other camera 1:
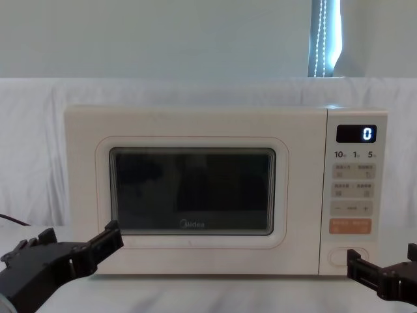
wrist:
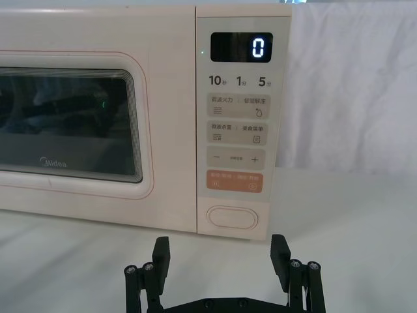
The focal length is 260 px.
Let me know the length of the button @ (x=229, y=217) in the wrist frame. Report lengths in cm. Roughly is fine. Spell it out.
six centimetres
